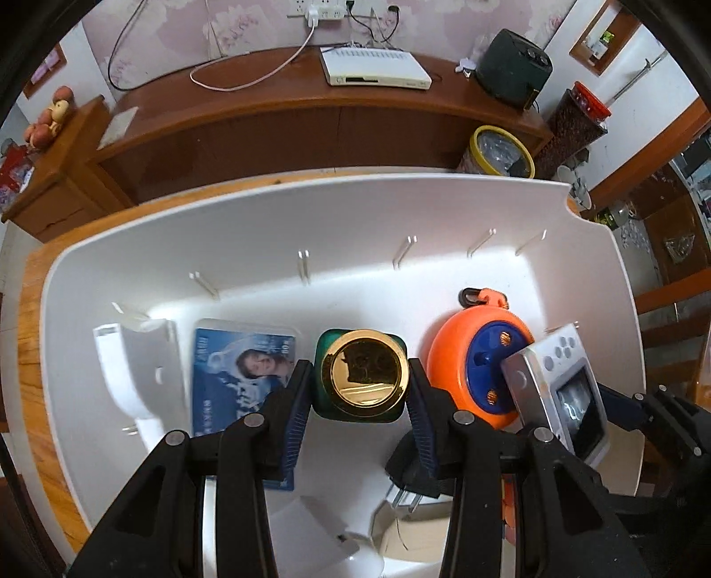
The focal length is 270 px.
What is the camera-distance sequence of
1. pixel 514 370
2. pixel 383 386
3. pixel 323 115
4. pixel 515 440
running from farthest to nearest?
pixel 323 115 > pixel 514 370 > pixel 383 386 > pixel 515 440

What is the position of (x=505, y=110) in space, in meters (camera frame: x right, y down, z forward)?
(0.549, -0.690, 0.718)

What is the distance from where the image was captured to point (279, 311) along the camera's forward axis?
0.511 ft

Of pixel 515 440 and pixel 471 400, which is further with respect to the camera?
pixel 471 400

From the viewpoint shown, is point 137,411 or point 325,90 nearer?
point 137,411

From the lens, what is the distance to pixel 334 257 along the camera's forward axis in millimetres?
146

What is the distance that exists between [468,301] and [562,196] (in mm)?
95

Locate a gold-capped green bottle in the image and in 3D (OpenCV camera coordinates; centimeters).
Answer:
(362, 377), at (0.2, 2.6, 8.7)

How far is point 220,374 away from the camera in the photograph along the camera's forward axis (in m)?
0.11

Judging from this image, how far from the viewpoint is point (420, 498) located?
135 mm

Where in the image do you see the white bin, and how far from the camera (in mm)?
(267, 222), 99 mm

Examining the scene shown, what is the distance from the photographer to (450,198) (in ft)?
0.37

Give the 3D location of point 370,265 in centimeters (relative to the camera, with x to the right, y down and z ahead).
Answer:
(0.9, -1.9, 16.7)

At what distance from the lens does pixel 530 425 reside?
10.4 cm

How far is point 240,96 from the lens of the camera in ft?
1.82

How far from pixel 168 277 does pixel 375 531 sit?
0.622 feet

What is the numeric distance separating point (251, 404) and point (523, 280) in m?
0.21

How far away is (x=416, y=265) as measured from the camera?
0.18 meters

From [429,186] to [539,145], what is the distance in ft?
3.87
